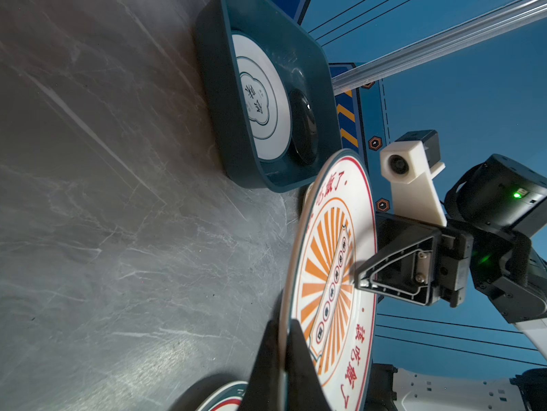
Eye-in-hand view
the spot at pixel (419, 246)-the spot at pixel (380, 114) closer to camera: the spot at pixel (419, 246)
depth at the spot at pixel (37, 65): 17.7 centimetres
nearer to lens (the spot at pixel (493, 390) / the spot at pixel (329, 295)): the spot at pixel (329, 295)
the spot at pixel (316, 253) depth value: 12.8 centimetres
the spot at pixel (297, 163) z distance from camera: 47.8 centimetres
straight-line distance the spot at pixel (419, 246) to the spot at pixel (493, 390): 37.6 centimetres
